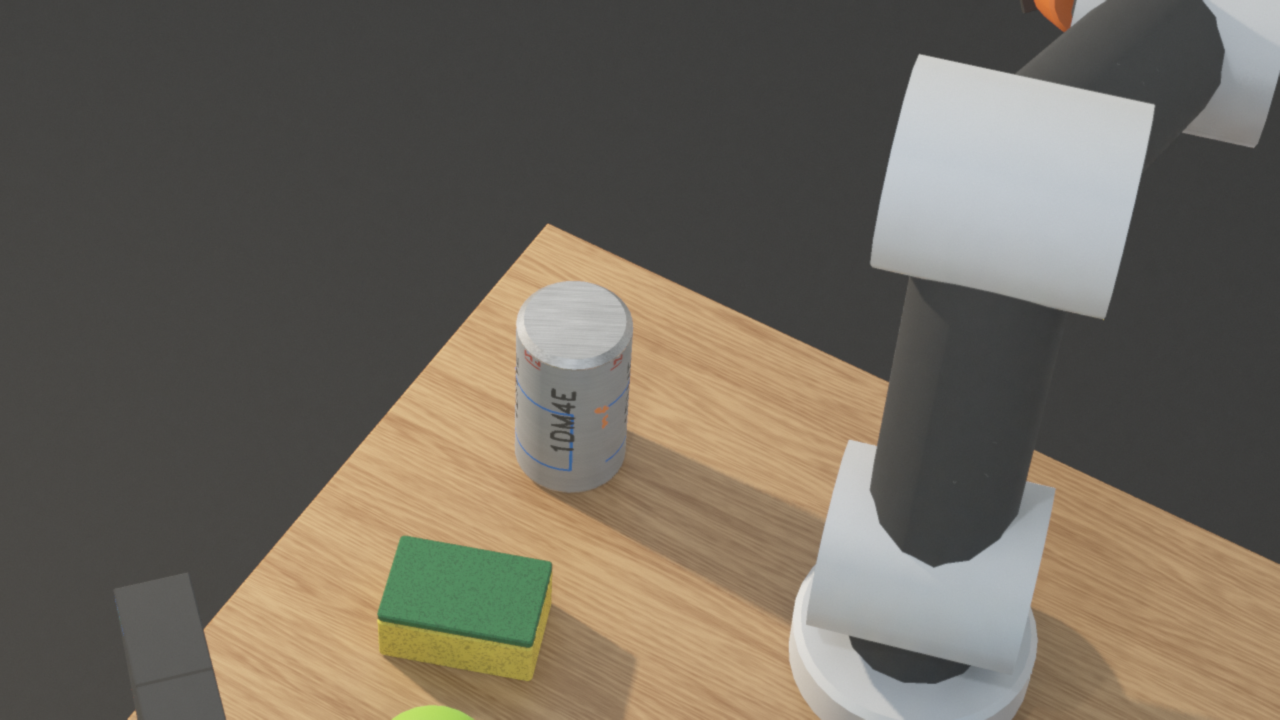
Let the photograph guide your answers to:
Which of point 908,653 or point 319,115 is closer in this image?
point 908,653

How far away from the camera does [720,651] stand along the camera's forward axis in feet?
5.03

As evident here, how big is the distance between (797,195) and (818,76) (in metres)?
0.18

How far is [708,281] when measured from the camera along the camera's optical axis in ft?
9.03

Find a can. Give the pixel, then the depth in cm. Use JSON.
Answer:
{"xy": [572, 385], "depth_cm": 151.9}

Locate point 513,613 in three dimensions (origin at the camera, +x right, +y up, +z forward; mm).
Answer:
(-70, -140, 1496)

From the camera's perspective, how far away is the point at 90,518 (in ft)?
8.29

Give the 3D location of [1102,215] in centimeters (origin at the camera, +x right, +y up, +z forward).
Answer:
(21.1, 6.6, 123.2)

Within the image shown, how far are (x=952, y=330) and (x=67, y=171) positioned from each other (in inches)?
66.55

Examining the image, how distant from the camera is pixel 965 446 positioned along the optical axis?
134.9cm

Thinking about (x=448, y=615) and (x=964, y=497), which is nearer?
(x=964, y=497)

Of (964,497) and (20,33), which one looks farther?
(20,33)

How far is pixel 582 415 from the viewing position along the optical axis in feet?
5.05

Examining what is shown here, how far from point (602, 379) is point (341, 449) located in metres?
1.10

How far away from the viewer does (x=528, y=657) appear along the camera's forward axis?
1495 mm

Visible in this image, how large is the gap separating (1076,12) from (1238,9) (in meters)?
0.09

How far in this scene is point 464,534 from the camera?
157.8 centimetres

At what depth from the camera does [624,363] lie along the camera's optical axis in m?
1.53
